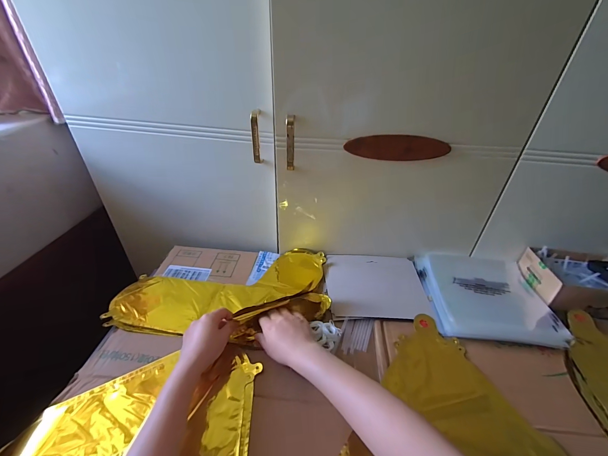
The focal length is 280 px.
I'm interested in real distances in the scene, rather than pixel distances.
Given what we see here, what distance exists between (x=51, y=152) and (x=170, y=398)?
73.9 cm

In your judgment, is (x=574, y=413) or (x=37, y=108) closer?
(x=574, y=413)

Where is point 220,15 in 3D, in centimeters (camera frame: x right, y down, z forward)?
(-18.4, -46.7, 61.6)

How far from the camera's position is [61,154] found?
0.740m

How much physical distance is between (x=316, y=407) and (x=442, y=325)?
0.286m

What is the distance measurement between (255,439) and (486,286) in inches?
21.38

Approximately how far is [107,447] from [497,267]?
82.7 cm

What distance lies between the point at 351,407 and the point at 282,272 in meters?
0.338

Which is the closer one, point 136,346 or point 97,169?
point 136,346

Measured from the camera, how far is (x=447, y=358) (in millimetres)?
492

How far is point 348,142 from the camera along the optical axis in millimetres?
521

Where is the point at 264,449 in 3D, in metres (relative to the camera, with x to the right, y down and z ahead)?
(-0.052, 0.292, 0.370)

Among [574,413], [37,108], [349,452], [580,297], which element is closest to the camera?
[349,452]

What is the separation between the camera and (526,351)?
0.501 meters

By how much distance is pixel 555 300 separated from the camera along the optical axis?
0.567 m

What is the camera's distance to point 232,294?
57.1 centimetres

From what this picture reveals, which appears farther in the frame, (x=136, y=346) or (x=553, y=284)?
(x=553, y=284)

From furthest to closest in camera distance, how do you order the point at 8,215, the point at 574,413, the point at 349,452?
1. the point at 8,215
2. the point at 574,413
3. the point at 349,452

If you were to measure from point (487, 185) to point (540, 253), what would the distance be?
223 mm

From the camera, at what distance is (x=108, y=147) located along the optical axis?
65.3cm

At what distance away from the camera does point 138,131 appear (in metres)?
0.658

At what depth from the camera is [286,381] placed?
0.436 metres

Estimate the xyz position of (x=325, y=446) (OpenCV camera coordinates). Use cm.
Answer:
(2.9, 29.1, 37.3)
